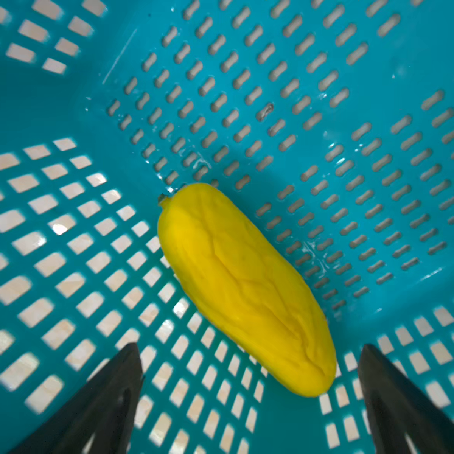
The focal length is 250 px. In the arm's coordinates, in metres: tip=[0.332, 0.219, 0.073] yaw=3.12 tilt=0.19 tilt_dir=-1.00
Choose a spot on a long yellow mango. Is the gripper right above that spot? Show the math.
Long yellow mango: pixel (243, 291)
Where the gripper would land: (257, 341)
Error right in the image ≈ -0.006 m
Error up in the image ≈ 0.019 m
Image right, in the arm's axes = (cos(yaw), sin(yaw)) = (cos(3.12), sin(3.12)) = (-1.000, 0.022)
Image up, in the arm's axes = (-sin(yaw), cos(yaw)) = (-0.022, -1.000)
Move = error right × image right + error up × image up = -0.006 × (-1.000, 0.022) + 0.019 × (-0.022, -1.000) = (0.006, -0.019) m
New position = tip + move = (0.332, 0.219) + (0.006, -0.019) = (0.338, 0.200) m
Distance to move = √(0.006² + (-0.019)²) = 0.01992 m
Lined up (within 0.02 m)? 0.01992 < 0.02, so yes
